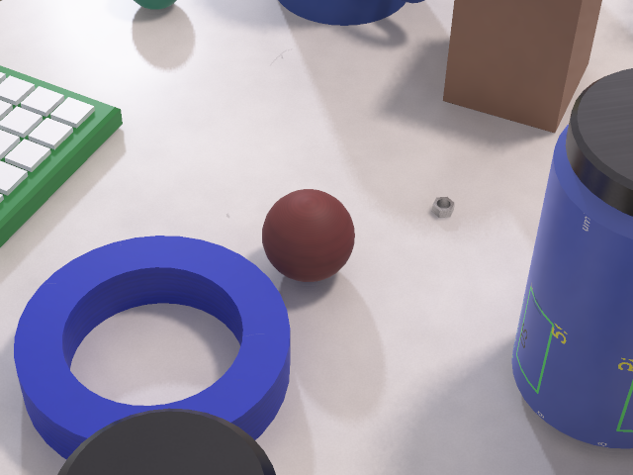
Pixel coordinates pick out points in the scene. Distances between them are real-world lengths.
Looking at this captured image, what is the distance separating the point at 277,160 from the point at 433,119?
0.296 feet

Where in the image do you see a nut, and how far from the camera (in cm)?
(443, 203), 59.9 cm

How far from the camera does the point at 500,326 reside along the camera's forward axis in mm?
546

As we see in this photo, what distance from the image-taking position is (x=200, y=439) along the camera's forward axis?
0.353 m

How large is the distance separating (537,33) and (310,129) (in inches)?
5.04

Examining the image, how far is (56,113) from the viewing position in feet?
2.036

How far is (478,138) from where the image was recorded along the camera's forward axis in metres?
0.638

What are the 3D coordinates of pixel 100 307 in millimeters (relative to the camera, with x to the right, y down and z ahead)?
(-96, 31, 537)

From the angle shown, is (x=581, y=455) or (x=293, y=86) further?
(x=293, y=86)

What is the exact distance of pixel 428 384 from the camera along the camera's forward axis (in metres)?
0.522

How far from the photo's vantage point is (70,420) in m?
0.477

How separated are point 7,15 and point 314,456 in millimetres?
357

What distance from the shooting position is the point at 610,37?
2.308 ft

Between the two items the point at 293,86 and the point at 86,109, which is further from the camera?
the point at 293,86

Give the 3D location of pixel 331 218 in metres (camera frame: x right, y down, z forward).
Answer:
(0.007, -0.009, 0.538)

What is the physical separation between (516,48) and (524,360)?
0.616 feet

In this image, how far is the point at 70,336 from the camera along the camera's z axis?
522 millimetres

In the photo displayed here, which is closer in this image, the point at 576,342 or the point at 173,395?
the point at 576,342
